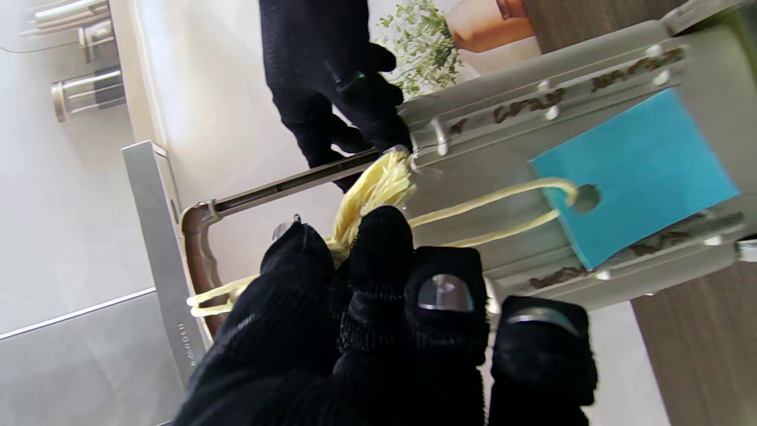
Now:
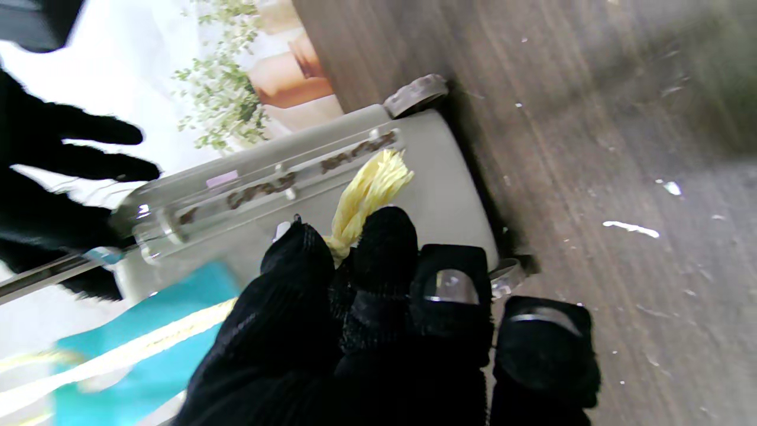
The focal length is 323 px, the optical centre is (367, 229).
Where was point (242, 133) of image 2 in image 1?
[435, 78]
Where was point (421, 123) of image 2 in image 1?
[707, 42]
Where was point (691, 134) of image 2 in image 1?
out of view
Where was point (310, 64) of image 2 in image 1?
[510, 4]
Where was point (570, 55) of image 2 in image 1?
out of view
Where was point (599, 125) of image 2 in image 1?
out of view
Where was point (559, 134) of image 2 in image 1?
out of view
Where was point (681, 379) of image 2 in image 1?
out of view
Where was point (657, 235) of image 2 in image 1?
out of view
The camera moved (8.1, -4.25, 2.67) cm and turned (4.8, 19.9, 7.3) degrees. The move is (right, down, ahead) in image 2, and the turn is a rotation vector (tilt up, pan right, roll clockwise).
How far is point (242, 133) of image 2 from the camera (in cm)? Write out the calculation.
Same point in image 1: (435, 78)
Lens distortion: small
Without the rotation = (435, 78) rotated by (-4.8, -19.9, -7.3) degrees = (304, 110)
Disparity in x = 304 - 242 = 62 px
Pixels from centre = 304 - 367 = -63 px
Depth = (focal length · move right - pixels from centre · move ahead) / disparity = (323 · 8.1 - (-63) · 2.67) / 62 = (2616.3 - (-168.21)) / 62 = 2784.51 / 62 = 44.9 cm
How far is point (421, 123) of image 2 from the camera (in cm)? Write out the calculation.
Same point in image 1: (707, 42)
Lens distortion: too large to triangulate
Depth by eye ≈ 24.5 cm
